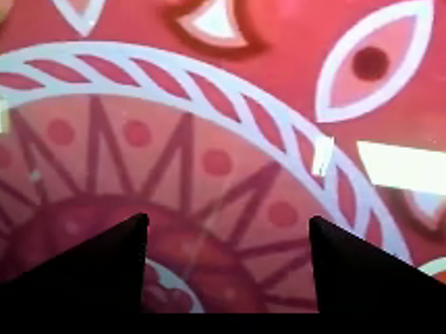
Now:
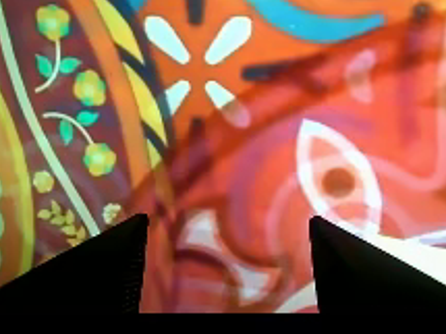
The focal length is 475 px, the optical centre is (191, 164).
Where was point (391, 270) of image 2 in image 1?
on the gripper
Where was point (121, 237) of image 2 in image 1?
on the gripper
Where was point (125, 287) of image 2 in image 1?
on the gripper
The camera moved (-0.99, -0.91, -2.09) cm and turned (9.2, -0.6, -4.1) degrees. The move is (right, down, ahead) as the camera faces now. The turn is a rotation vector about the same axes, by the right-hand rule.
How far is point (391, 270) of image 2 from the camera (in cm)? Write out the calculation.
Same point in image 1: it moves with the camera, so can't triangulate
Estimated depth: about 11.8 cm
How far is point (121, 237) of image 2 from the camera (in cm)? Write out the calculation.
Same point in image 1: it moves with the camera, so can't triangulate
Estimated depth: about 14.0 cm
